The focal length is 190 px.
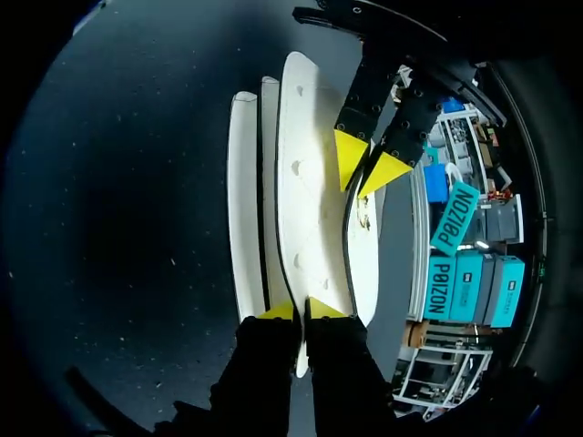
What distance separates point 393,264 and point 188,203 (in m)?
0.355

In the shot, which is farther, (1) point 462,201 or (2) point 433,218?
(2) point 433,218

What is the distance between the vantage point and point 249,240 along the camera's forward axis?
124 millimetres

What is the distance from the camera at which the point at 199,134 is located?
0.330ft

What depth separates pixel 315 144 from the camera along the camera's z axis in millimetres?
106

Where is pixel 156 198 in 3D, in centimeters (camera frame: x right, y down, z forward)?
(-8.0, -1.5, 8.3)

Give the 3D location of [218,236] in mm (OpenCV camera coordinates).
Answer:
(-51, 6, 111)

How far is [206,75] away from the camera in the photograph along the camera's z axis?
0.097m

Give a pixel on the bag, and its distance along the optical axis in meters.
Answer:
[305, 182], 0.101 meters

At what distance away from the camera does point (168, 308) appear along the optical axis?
8.4 cm

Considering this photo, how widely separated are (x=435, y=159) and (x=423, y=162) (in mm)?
1044

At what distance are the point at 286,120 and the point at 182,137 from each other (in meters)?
0.065

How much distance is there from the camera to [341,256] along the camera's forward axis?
0.127 m

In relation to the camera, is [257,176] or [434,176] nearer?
[257,176]

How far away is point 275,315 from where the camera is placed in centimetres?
8.5

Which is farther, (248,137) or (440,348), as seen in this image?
(440,348)

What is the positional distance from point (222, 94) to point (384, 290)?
0.356 meters

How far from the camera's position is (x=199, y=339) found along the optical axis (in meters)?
0.094
